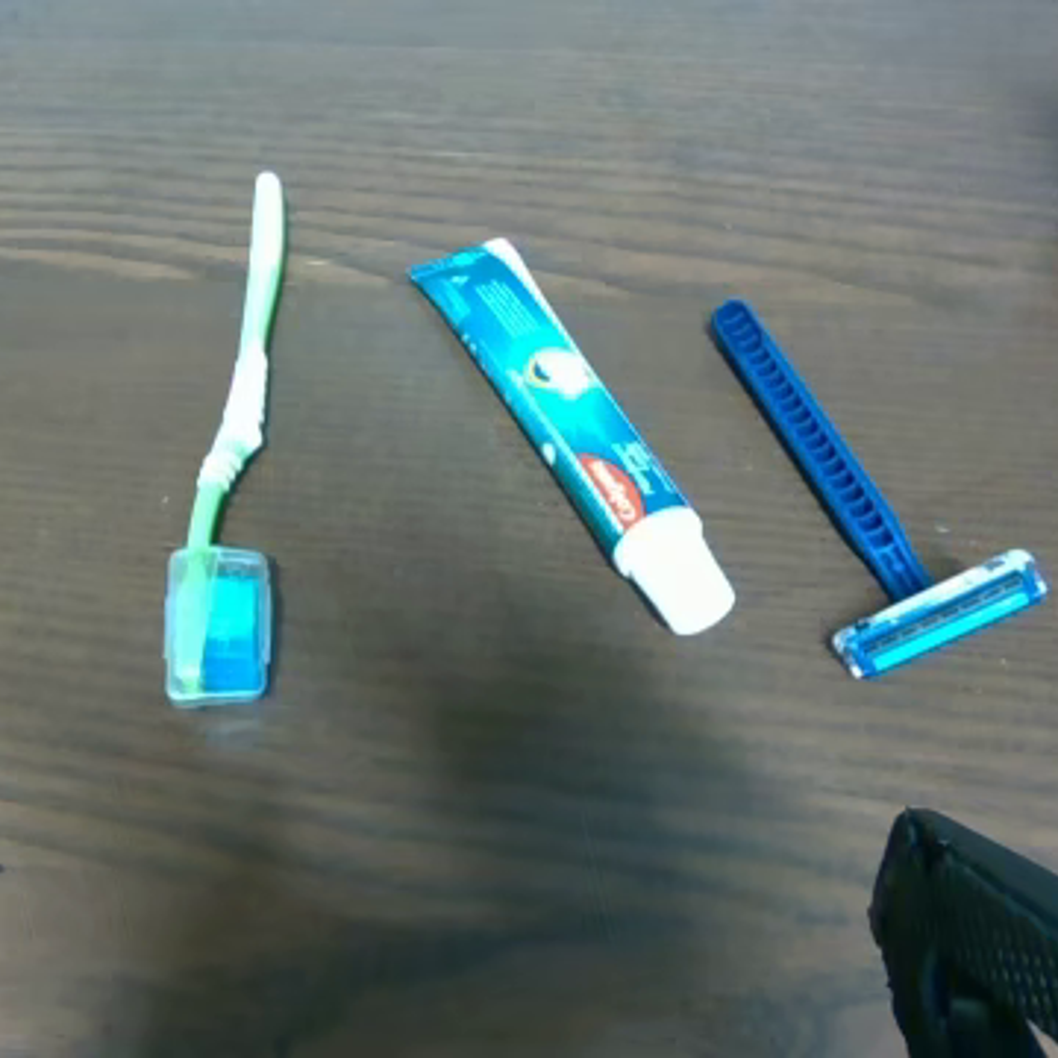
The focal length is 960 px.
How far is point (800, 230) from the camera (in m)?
0.307
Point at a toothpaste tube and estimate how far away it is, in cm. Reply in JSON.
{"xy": [639, 515], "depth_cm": 22.1}
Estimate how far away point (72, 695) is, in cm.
22.0
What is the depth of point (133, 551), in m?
0.243
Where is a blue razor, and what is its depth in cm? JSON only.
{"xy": [938, 612], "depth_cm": 21.4}
